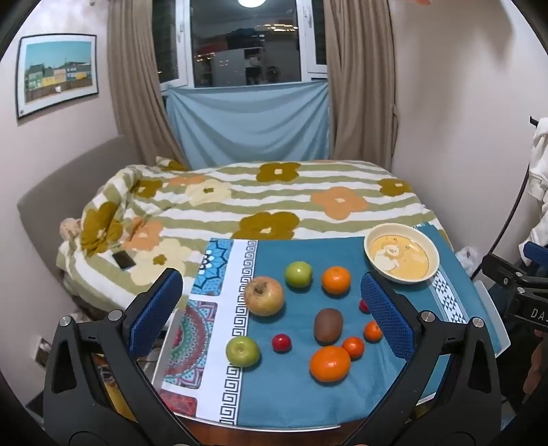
In camera coordinates, the spot at [287, 180] has a depth of 121.9 cm.
Of the two, the spot at [302, 120] and the spot at [224, 230], the one nearest the camera is the spot at [224, 230].
The Euclidean distance from the spot at [357, 67] to the spot at [207, 319] measures 163.2 cm.
The camera's distance to the spot at [263, 198] comes out to 107.8 cm.
The camera depth at the spot at [207, 319] is 34.4 cm.
The spot at [141, 314] appears at a camera distance of 6.6 cm.
The vector from the spot at [224, 230] to the spot at [302, 120] has a length of 114.1 cm.
